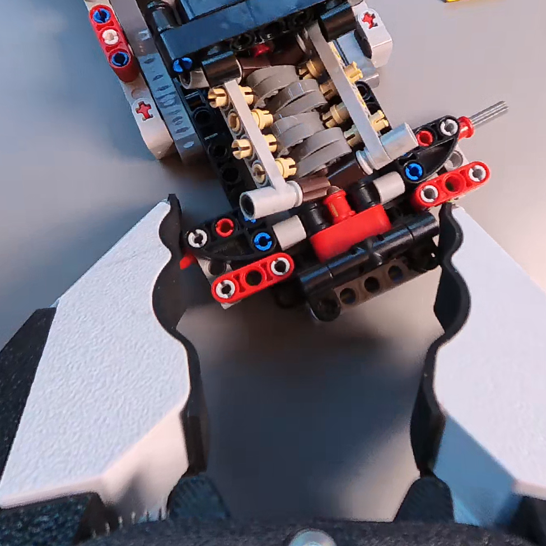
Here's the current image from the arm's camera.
Which sits in front relative to the camera, the surface at x=460, y=231 or the surface at x=411, y=313?
Answer:
surface at x=460, y=231
Which sits in front relative to the camera, the surface at x=32, y=183 or the surface at x=436, y=220?
Answer:
surface at x=436, y=220
Which sits in front relative to the camera, the surface at x=107, y=100 or the surface at x=273, y=289?
Answer:
surface at x=273, y=289
